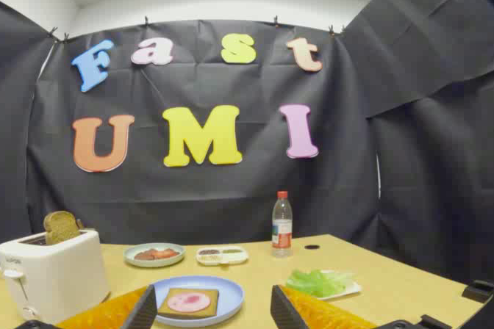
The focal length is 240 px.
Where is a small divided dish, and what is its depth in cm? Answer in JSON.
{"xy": [222, 255], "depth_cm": 70.5}
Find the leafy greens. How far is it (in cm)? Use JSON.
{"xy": [316, 281], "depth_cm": 43.1}
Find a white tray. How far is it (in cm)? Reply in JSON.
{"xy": [348, 291], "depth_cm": 37.7}
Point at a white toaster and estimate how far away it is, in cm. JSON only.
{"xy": [51, 275], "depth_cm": 23.9}
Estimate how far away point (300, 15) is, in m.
1.07
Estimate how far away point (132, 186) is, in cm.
101.1
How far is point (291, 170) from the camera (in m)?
1.07
